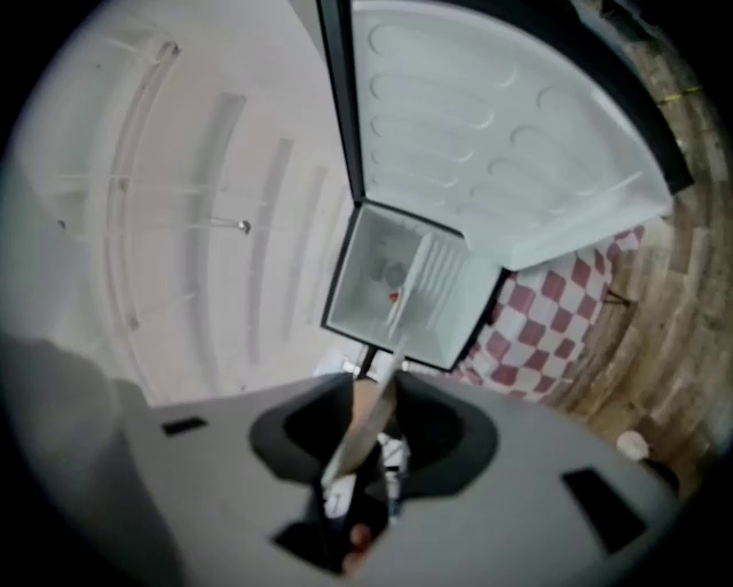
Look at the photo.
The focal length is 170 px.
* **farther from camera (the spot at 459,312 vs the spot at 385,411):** spot at 459,312
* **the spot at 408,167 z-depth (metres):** 0.238
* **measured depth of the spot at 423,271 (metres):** 0.626
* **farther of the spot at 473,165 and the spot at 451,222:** spot at 451,222
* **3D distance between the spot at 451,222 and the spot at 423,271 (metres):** 0.312
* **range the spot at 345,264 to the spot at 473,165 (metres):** 0.372
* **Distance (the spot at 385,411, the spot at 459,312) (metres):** 0.509
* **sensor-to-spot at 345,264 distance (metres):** 0.475
